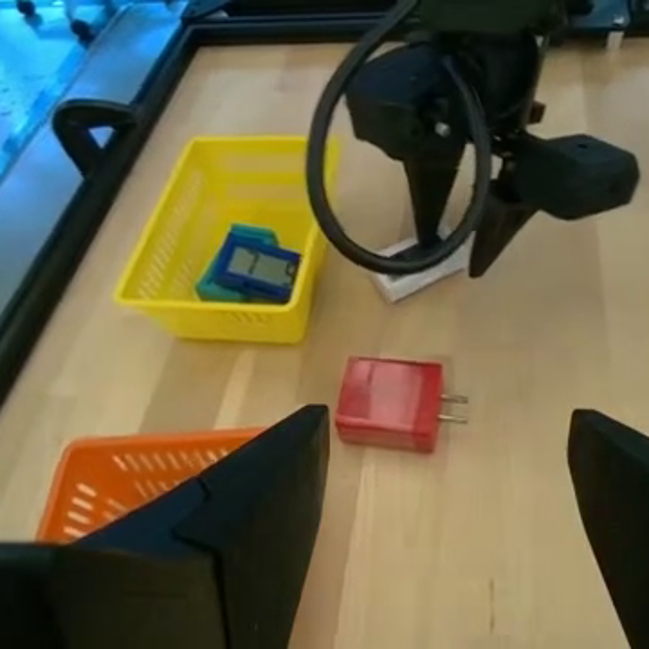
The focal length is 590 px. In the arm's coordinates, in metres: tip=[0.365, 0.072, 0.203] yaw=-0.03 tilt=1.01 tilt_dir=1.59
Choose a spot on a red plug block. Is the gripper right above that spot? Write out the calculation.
Red plug block: at (392, 401)
Going straight down, the gripper lands at: (452, 640)
Gap right in the picture ≈ -0.025 m
Gap up in the picture ≈ 0.114 m
Picture right, in the arm's axes = (cos(yaw), sin(yaw)) = (cos(-0.03), sin(-0.03)) = (1.000, -0.030)
Picture up, in the arm's axes = (-sin(yaw), cos(yaw)) = (0.030, 1.000)
Move = gap right × picture right + gap up × picture up = -0.025 × (1.000, -0.030) + 0.114 × (0.030, 1.000) = (-0.022, 0.115) m
New position = tip + move = (0.365, 0.072) + (-0.022, 0.115) = (0.343, 0.187) m
Length of the move = √((-0.022)² + 0.115²) = 0.117 m
Lined up (within 0.02 m)? 0.117 ≥ 0.02, so no
